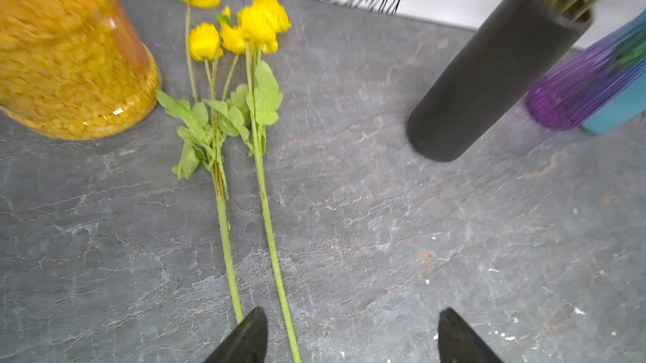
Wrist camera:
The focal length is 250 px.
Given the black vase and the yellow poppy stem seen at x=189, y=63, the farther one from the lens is the yellow poppy stem.
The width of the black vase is 7.8 cm.
